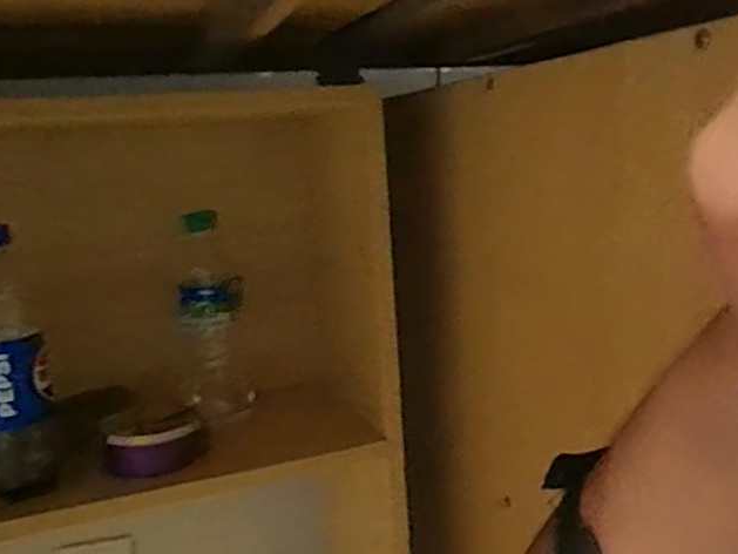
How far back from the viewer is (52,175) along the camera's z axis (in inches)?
32.24

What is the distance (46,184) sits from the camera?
821mm

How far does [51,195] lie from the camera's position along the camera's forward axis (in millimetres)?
828

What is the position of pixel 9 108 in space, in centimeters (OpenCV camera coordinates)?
(-28.0, -13.1, 60.4)

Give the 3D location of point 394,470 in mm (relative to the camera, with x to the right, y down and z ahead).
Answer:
(26, 189, 736)

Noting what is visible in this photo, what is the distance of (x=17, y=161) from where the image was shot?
0.792 metres

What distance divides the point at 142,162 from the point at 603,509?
2.378 ft

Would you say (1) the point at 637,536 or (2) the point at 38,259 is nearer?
(1) the point at 637,536

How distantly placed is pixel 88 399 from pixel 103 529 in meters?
0.239

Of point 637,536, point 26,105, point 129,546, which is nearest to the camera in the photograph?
point 637,536

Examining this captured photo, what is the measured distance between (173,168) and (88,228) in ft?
0.373

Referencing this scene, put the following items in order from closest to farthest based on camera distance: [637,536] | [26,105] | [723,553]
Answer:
[723,553] < [637,536] < [26,105]

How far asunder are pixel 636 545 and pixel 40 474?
0.591m

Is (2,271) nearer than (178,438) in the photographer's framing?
No

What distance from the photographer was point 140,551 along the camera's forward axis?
0.975 metres

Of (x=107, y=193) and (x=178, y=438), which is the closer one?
(x=178, y=438)

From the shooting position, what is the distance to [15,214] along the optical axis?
2.691 ft

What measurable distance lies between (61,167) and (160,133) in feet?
0.356

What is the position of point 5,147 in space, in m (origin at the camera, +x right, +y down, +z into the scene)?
(-0.363, -0.130, 0.774)

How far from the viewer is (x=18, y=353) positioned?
637 millimetres

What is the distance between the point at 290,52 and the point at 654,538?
2.272 ft

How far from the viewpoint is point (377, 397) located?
0.733 metres

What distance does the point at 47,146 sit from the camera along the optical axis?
803mm
